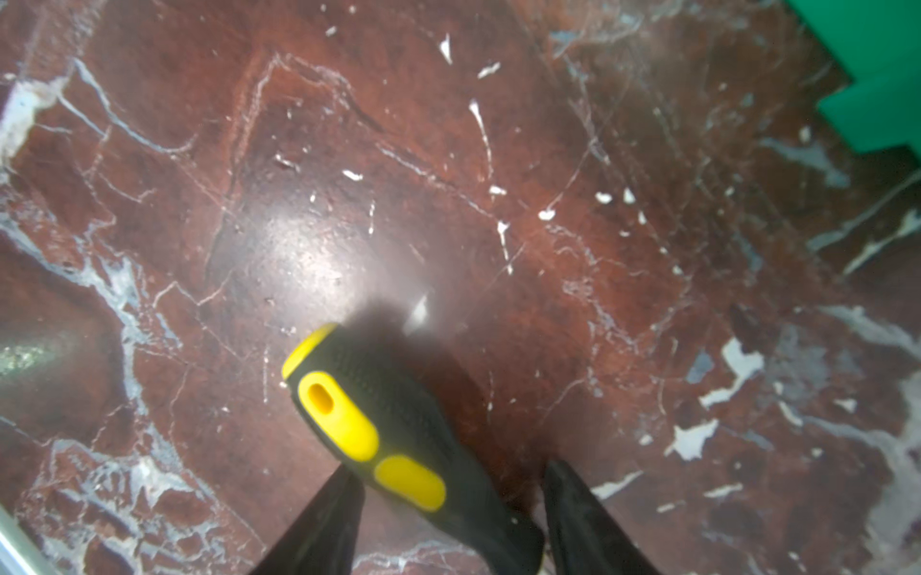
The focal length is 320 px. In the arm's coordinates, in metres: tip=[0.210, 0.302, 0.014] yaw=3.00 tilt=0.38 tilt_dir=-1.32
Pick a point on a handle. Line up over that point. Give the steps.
Handle: at (369, 410)
Where the gripper would land: (446, 473)
Error right in the image ≈ -0.015 m
Error up in the image ≈ 0.027 m
Image right, in the arm's axes = (cos(yaw), sin(yaw)) = (cos(3.00), sin(3.00)) = (-0.990, 0.141)
Image up, in the arm's axes = (-sin(yaw), cos(yaw)) = (-0.141, -0.990)
Move = error right * image right + error up * image up = -0.015 * (-0.990, 0.141) + 0.027 * (-0.141, -0.990) = (0.011, -0.029) m
New position = tip + move = (0.210, 0.302) + (0.011, -0.029) = (0.221, 0.273) m
Length of the move = sqrt(0.011^2 + (-0.029)^2) = 0.031 m
Lined up before moving (within 0.02 m)? 0.031 >= 0.02, so no
